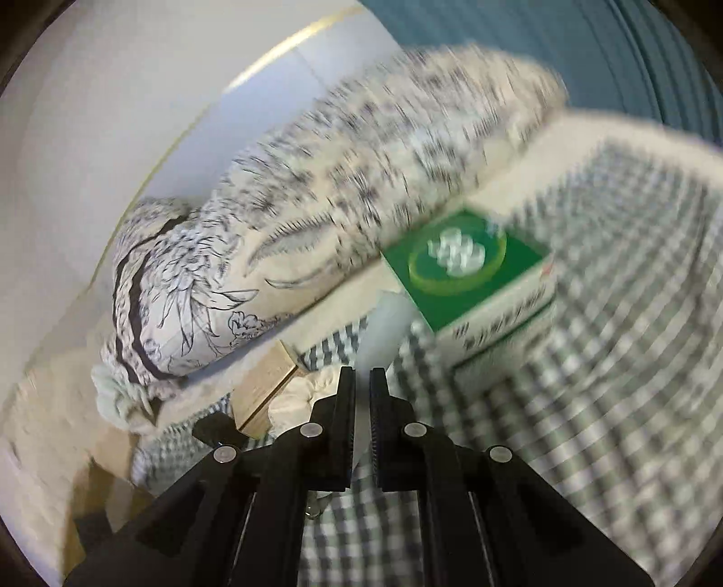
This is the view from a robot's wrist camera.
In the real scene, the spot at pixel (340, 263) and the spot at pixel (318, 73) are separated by thirty-five inches, point to point.
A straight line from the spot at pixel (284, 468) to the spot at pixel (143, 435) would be thirty-one inches long.
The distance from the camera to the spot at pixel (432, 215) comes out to fourteen inches.
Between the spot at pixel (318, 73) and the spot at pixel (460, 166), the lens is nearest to the spot at pixel (460, 166).
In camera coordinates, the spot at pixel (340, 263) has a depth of thirteen inches.
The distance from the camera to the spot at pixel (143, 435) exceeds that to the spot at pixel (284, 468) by seventeen inches.
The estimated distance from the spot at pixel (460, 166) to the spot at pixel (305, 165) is nine inches.
